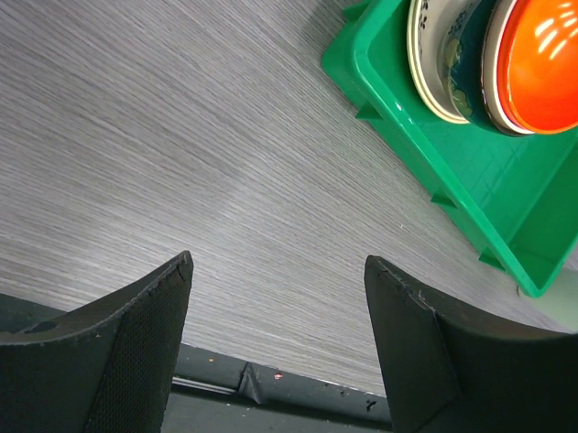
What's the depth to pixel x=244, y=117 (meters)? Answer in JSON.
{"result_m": 0.249}

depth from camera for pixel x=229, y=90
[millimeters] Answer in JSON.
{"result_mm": 239}

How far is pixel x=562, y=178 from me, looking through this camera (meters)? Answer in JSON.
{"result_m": 0.436}

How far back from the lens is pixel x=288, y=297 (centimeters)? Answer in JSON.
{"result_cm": 31.1}

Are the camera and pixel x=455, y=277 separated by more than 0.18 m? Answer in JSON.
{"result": true}

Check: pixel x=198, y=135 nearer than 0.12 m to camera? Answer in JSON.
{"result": false}

